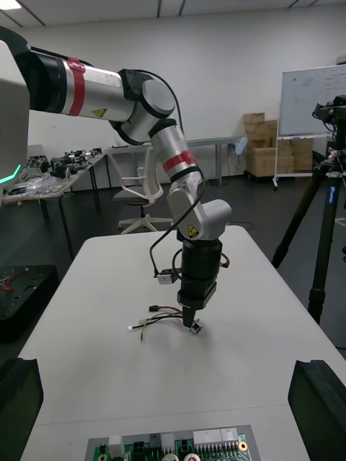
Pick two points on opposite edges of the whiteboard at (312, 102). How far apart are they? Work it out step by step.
True size ≈ 87.6 cm
Endpoints: (312, 69), (312, 133)
Apparent size = 133 - 69 = 64 px
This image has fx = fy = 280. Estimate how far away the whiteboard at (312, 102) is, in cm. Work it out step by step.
Depth = focal length × true size / apparent size = 280 × 87.6 / 64 = 383.2 cm
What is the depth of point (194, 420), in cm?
49.3
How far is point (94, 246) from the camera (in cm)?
124.1
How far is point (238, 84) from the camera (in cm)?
466.0
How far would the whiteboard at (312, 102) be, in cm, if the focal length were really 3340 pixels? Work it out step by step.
Depth = focal length × true size / apparent size = 3340 × 87.6 / 64 = 4571.6 cm
